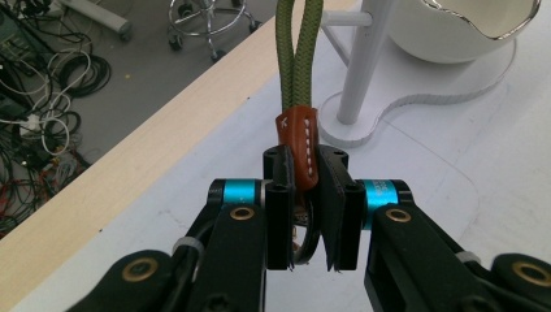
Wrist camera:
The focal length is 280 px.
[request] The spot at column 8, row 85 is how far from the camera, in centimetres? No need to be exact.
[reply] 112 centimetres
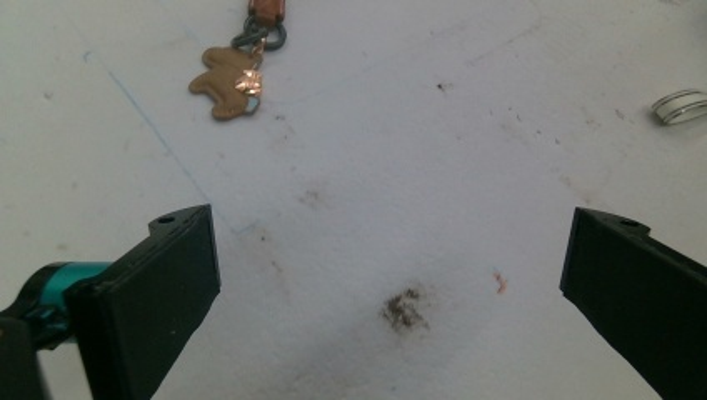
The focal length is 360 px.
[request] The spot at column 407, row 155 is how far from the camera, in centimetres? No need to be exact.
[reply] 22 centimetres
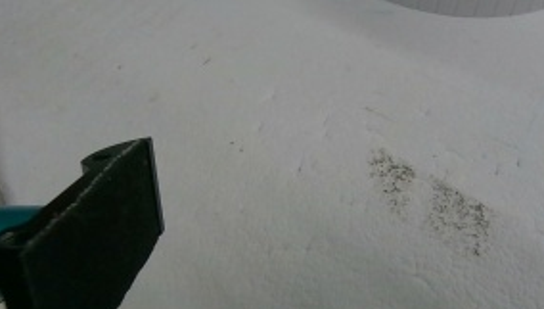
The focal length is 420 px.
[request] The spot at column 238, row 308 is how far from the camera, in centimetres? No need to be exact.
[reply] 14 centimetres
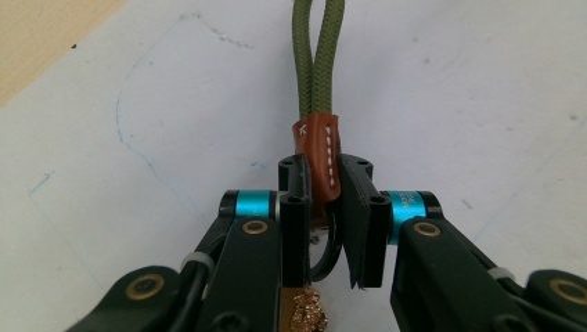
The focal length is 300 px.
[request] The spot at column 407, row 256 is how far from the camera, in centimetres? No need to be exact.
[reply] 7 centimetres
